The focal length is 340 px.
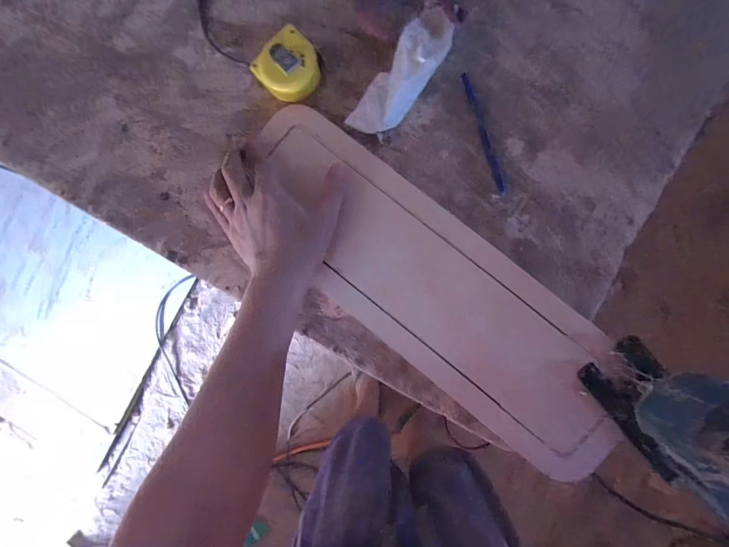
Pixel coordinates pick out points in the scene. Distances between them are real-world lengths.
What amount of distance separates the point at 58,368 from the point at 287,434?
0.874 m

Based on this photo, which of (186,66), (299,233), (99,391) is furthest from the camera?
(99,391)

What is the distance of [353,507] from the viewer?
1.810ft

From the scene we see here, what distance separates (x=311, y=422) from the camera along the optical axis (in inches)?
46.62

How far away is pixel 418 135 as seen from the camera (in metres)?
0.384

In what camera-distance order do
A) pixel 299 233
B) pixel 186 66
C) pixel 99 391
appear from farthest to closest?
pixel 99 391
pixel 186 66
pixel 299 233

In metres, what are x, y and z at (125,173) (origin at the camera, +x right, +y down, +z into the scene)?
(-0.283, -0.118, 0.409)

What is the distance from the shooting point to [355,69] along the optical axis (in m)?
0.397

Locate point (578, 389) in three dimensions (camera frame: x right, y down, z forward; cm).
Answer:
(21.7, 11.8, 34.9)

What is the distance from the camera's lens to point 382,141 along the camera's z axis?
38.3 cm

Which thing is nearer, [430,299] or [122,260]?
[430,299]

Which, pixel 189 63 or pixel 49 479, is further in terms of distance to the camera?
pixel 49 479

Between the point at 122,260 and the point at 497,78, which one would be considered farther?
the point at 122,260

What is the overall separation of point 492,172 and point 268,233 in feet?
0.815

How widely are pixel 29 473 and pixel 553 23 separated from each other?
2035mm

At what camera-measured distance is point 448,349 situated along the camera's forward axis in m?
0.366

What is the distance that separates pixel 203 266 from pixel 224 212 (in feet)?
0.272

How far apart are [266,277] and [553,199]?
31.2 cm

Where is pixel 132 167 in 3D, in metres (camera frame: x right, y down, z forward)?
(-0.276, -0.126, 0.410)

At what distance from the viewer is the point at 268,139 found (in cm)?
38.0

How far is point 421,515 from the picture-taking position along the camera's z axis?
21.29 inches

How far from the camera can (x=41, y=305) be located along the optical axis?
4.016 feet

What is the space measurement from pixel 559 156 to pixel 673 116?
11.5cm
